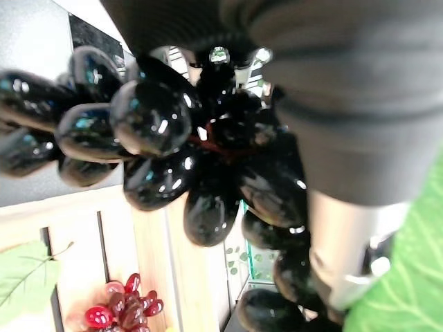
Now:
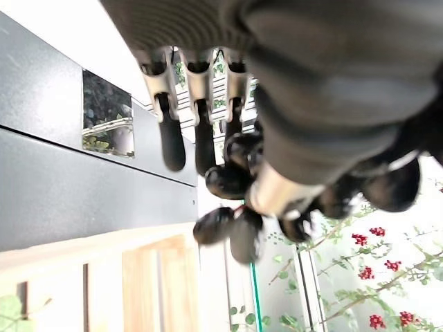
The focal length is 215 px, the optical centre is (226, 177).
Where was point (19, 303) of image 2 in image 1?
[44, 247]
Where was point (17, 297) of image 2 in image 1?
[42, 241]
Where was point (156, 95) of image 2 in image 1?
moved
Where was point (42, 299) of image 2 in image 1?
[65, 243]
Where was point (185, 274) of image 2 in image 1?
hidden
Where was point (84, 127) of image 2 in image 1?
hidden
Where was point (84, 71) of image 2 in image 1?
[70, 16]
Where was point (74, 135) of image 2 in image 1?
hidden
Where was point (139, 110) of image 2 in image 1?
[131, 60]
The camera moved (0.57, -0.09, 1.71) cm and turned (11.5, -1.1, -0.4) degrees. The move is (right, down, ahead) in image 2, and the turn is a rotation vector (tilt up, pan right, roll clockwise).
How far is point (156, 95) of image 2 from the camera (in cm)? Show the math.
Same point in image 1: it moved, so can't triangulate
Depth ≈ 12.5 cm
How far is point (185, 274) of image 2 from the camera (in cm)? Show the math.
Same point in image 1: hidden, so can't triangulate
Depth ≈ 28.8 cm
